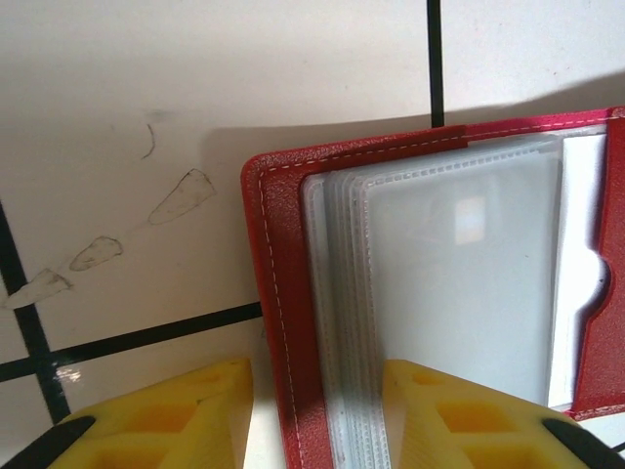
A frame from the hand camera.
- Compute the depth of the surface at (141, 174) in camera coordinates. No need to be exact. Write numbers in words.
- eight centimetres
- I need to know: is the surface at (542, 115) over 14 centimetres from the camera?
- no
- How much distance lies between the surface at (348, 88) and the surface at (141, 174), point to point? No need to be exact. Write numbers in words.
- five centimetres
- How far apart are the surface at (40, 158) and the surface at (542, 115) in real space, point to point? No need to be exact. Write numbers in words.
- twelve centimetres
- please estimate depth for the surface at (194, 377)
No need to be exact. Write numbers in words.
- eight centimetres
